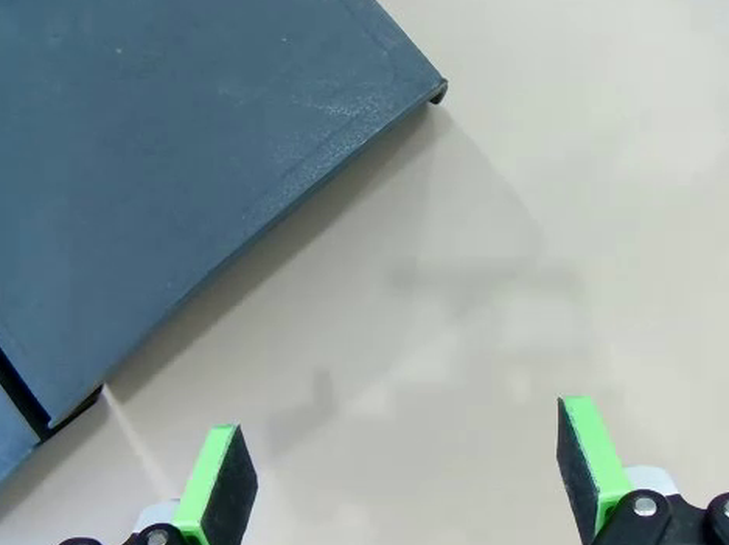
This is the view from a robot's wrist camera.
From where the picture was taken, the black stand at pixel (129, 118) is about 20 cm away.
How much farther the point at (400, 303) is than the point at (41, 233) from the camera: 4 cm.
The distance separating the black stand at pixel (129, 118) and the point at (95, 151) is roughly 2 cm.
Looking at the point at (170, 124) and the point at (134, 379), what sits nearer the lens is the point at (170, 124).
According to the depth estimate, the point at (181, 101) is 20 cm from the camera.
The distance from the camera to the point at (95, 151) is 20 cm.
